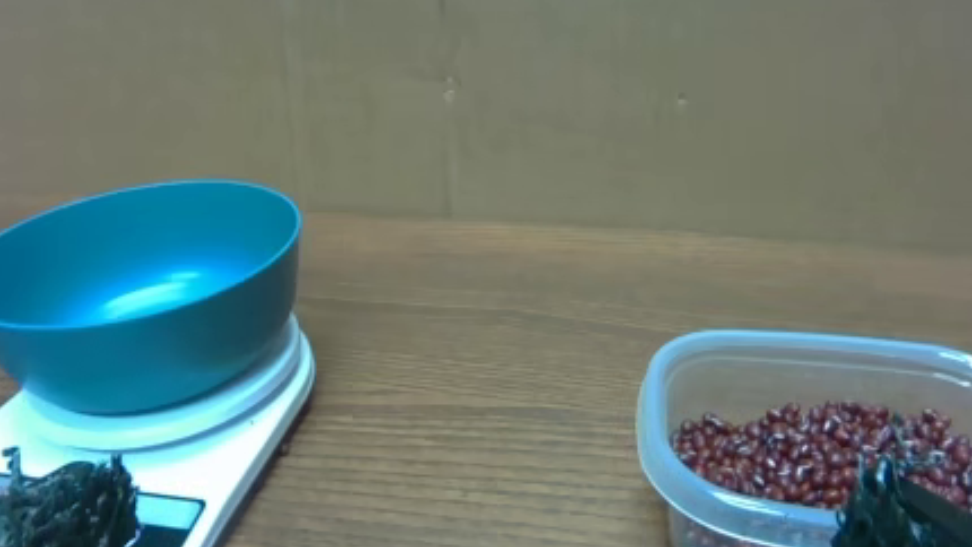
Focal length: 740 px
Camera view: the white scale at (197, 448) left or right of the gripper?
Left
Ignoring left-right and up-down, how far ahead of the fingers along the tool axis is the white scale at (197, 448)?
203 millimetres
Which way is the blue bowl at (123, 297), left or right of the gripper jaws?
Left
From this vantage point, how far off is the blue bowl at (123, 297)?
440 millimetres
